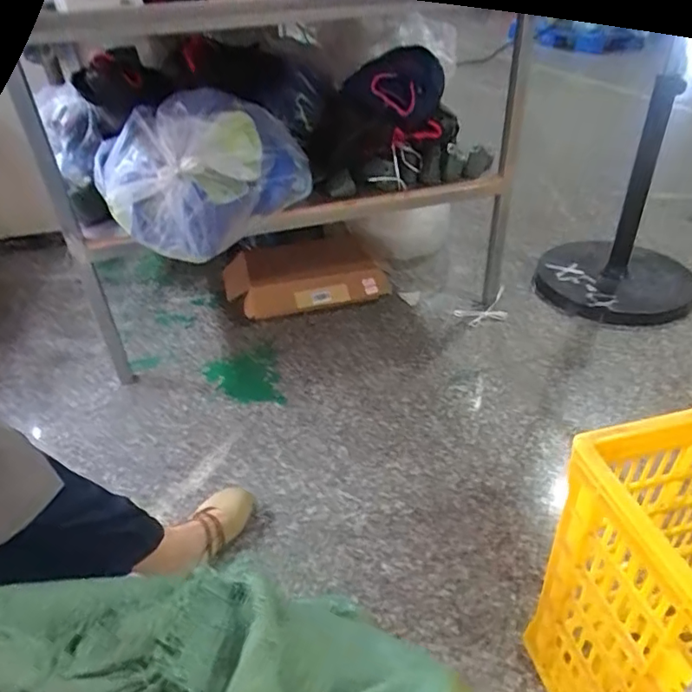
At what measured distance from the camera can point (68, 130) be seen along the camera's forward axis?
1.236 meters

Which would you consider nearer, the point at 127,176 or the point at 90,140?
the point at 127,176

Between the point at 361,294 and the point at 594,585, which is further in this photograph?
the point at 361,294

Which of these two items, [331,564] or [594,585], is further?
[331,564]

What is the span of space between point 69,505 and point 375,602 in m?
0.470

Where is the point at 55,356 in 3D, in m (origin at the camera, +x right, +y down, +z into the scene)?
(-0.762, 0.028, 1.426)

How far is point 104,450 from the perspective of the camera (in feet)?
3.740

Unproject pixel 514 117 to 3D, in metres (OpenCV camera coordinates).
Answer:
(0.381, -0.516, 1.230)

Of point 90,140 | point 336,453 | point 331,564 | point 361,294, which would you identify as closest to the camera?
point 331,564

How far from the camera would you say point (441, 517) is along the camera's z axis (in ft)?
3.164

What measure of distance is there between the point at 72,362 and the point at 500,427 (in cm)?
106.6

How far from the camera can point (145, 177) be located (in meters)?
1.033

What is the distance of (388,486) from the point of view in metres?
1.024

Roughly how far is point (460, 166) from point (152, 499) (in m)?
1.027

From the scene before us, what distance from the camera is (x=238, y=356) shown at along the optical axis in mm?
1408

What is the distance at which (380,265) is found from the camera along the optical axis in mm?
1587

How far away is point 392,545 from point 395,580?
0.202 ft

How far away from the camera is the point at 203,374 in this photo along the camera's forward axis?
1.335 metres

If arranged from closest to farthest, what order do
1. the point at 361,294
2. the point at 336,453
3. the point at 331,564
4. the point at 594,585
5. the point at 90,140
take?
1. the point at 594,585
2. the point at 331,564
3. the point at 336,453
4. the point at 90,140
5. the point at 361,294

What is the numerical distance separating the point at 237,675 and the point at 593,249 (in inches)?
57.55

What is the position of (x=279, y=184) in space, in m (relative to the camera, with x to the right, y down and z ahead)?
(-0.137, -0.333, 1.122)

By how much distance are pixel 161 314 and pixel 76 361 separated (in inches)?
11.42

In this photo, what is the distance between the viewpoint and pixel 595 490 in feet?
1.710
